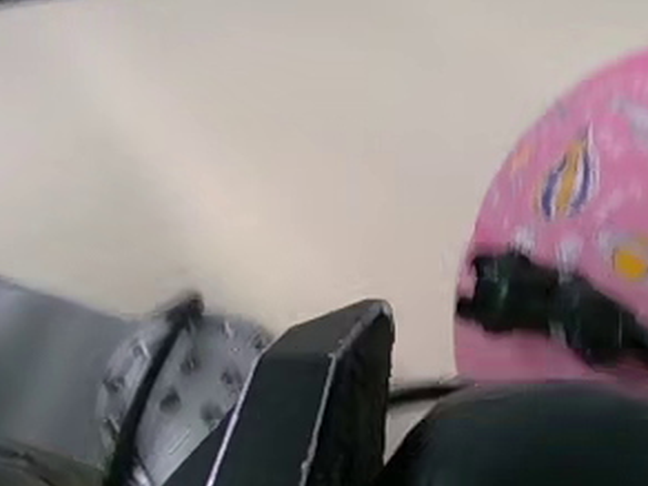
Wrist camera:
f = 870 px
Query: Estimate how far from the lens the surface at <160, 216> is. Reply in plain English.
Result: The depth is 47.0 centimetres.
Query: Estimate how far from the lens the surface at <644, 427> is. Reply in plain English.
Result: The depth is 7.4 centimetres.
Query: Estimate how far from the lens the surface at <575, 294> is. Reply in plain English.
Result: The depth is 18.6 centimetres.
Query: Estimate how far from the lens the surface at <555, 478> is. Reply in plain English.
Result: The depth is 6.8 centimetres.
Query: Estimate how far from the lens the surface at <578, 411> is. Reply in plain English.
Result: The depth is 7.5 centimetres.
